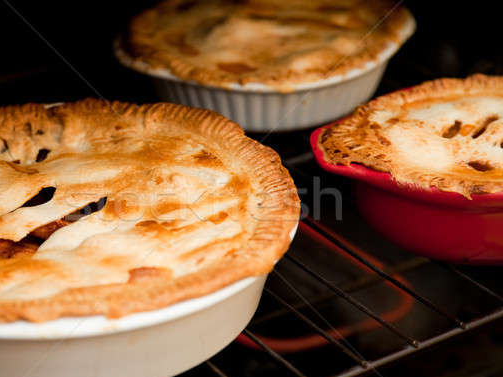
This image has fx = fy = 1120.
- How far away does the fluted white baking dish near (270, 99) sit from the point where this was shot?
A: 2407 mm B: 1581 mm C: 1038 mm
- C
